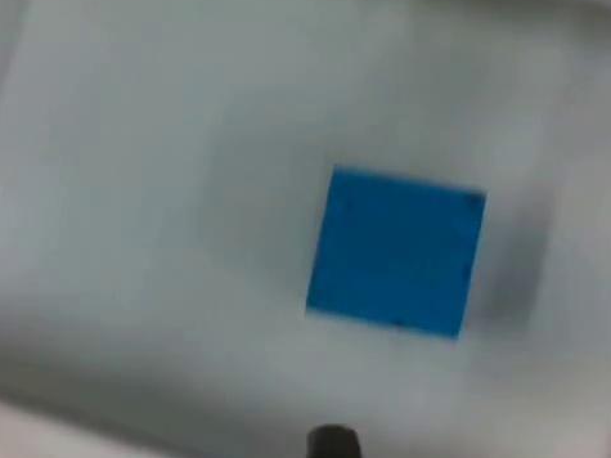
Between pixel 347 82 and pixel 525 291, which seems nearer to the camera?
pixel 525 291

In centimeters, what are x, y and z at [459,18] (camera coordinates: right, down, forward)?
(5.8, -8.0, 30.6)

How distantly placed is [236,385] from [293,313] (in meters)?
0.037

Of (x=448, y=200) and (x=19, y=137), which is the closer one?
(x=448, y=200)

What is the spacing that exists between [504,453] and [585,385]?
0.134 feet

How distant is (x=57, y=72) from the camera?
34.3 cm

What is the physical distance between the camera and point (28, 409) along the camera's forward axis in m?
0.307

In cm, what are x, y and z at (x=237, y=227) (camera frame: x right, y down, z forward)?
(-2.8, -0.1, 32.3)

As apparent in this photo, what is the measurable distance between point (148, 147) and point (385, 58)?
0.347ft

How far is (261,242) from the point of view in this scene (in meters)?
0.321

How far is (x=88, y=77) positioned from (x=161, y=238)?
7.9cm

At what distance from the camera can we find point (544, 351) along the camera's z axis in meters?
0.307

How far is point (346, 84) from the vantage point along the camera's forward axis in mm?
335

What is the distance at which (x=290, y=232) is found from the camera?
322 mm

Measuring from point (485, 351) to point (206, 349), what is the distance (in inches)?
4.34

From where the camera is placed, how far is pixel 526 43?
0.302 m

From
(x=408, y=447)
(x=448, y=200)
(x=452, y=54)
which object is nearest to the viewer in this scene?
(x=448, y=200)

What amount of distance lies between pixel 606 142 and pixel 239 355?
0.170 metres

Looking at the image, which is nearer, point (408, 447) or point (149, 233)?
point (408, 447)

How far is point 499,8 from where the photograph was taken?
296 millimetres

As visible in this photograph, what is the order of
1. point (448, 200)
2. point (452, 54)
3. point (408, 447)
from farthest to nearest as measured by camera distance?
1. point (452, 54)
2. point (408, 447)
3. point (448, 200)

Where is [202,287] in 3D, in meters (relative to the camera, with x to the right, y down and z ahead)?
(-0.042, 0.024, 0.317)

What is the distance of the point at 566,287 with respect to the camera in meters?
0.313
